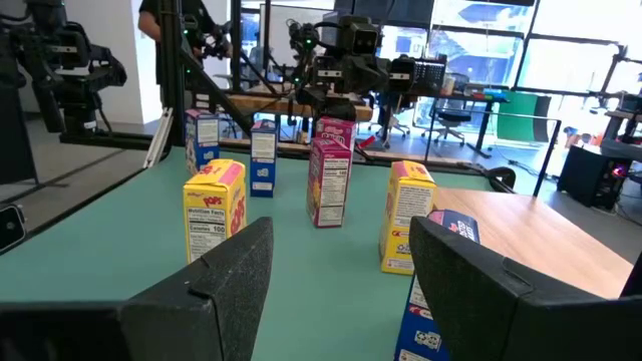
[request] Which side should I shove the small blue cardboard box near (419,344) from, left or right, so it slides out of the frame across the closer side edge?
[reply] left
[request] Which side of the photo is the small blue cardboard box near (419,344) on, left or right?
[reply] right
